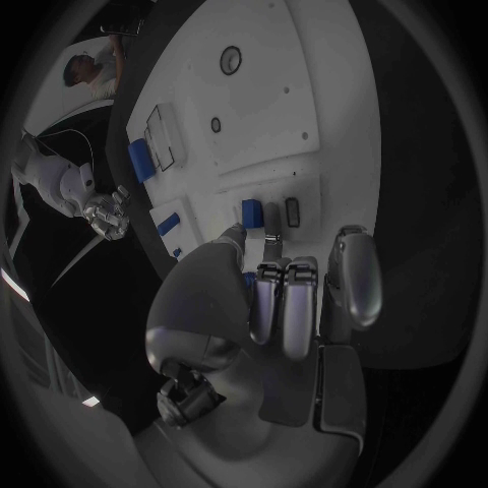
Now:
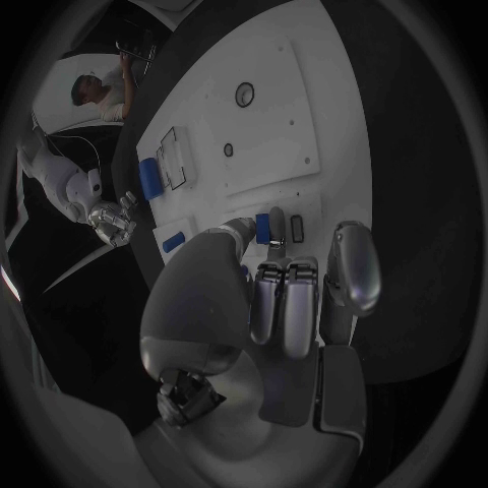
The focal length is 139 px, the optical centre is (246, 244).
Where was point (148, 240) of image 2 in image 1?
[147, 220]
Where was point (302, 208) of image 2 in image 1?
[298, 190]
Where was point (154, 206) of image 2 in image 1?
[148, 187]
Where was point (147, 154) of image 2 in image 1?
[137, 135]
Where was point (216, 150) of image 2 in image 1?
[203, 126]
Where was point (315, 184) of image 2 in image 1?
[315, 163]
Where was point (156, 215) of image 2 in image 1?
[151, 195]
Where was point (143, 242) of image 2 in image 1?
[142, 222]
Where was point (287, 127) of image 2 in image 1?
[281, 96]
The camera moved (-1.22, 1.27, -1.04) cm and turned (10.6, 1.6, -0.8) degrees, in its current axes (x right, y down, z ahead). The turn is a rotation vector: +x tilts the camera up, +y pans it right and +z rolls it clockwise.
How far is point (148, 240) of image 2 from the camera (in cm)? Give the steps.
Same point in image 1: (147, 220)
Lens distortion: too large to triangulate
Depth by eye ≈ 35.1 cm
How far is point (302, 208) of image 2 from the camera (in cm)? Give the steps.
Same point in image 1: (298, 190)
Lens distortion: too large to triangulate
Depth by eye ≈ 12.5 cm
